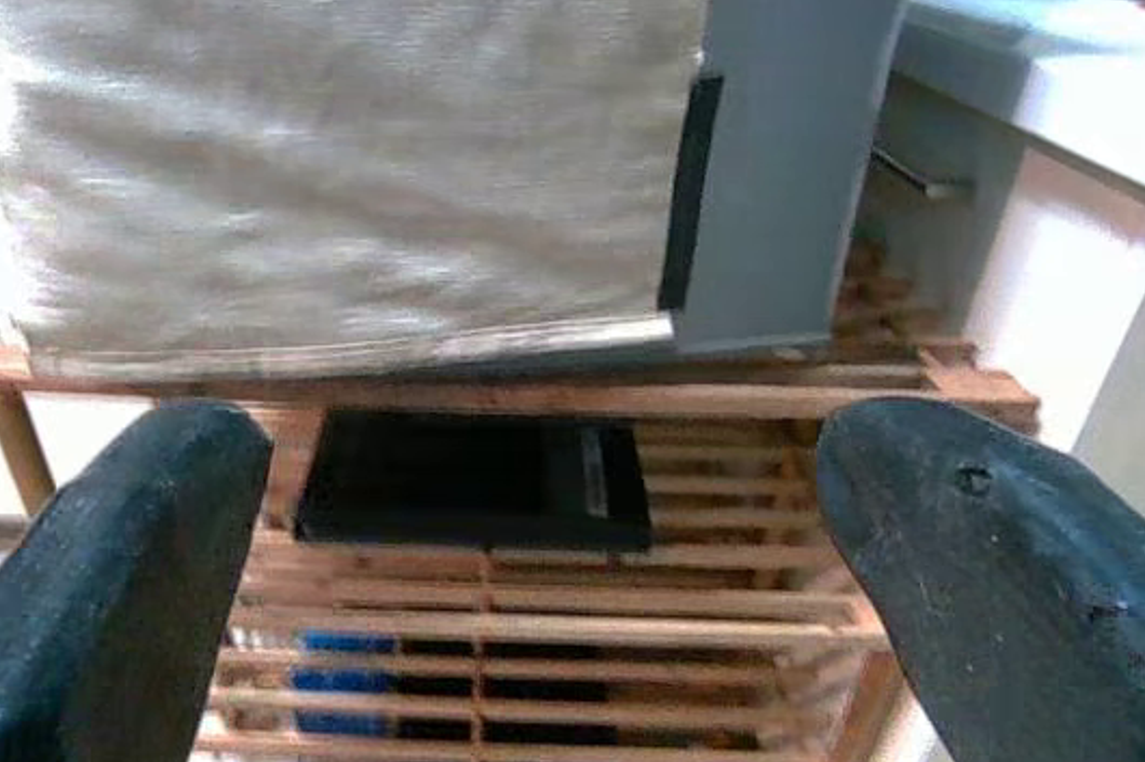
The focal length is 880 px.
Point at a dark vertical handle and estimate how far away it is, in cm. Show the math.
Position in the image: (694, 188)
Edges: (669, 309), (707, 76)
Apparent size = sqrt((707 - 669)**2 + (309 - 76)**2) = 236 px
Actual size ~ 11.2 cm
Depth = focal length * actual size / apparent size = 880 * 11.2 / 236 = 41.8 cm
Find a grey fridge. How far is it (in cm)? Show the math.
Position in the image: (809, 98)
Edges: (9, 117), (873, 117)
Apparent size = 873 - 9 = 864 px
Actual size ~ 38.6 cm
Depth = focal length * actual size / apparent size = 880 * 38.6 / 864 = 39.3 cm
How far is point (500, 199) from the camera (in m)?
0.40
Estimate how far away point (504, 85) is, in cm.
37.4
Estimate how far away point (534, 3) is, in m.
0.36
